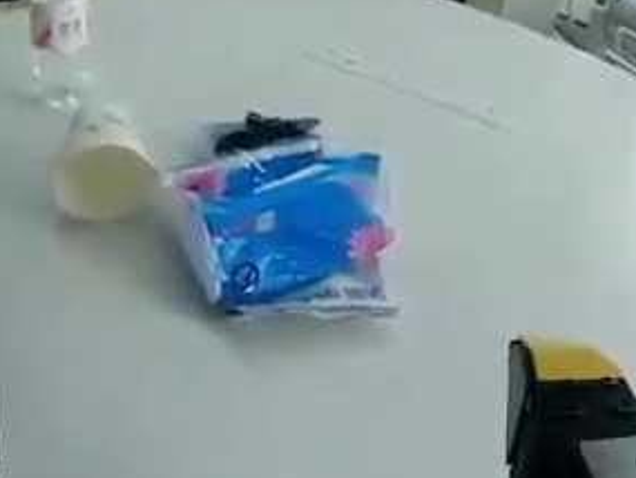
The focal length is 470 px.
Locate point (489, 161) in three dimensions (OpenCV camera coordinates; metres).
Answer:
(0.186, -0.075, 0.480)

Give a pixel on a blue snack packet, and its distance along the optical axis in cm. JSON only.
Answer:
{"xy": [284, 231], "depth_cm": 29.6}

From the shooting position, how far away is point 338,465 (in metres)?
0.232

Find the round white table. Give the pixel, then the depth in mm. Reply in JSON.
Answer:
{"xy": [601, 220], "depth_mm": 441}

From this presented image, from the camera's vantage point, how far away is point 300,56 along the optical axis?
1.918 feet

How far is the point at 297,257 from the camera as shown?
0.968 feet

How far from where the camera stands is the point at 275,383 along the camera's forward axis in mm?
262

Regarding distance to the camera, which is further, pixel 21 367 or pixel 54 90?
pixel 54 90

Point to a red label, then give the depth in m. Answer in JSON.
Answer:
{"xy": [56, 18], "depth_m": 0.336}

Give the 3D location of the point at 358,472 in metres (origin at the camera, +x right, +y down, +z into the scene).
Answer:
(0.025, 0.126, 0.231)

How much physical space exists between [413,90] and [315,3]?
1.096ft

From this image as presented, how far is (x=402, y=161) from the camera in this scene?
0.450 m

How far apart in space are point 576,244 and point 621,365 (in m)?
0.136

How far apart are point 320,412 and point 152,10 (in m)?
0.640

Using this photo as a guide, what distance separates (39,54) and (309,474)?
1.353ft

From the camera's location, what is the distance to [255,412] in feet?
0.807

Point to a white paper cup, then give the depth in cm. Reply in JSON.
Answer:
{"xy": [99, 168], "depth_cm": 28.9}

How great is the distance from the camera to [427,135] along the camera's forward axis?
0.497 metres

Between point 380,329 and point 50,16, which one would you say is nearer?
point 380,329

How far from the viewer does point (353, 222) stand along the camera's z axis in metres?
0.313

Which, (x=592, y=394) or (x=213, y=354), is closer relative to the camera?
(x=592, y=394)
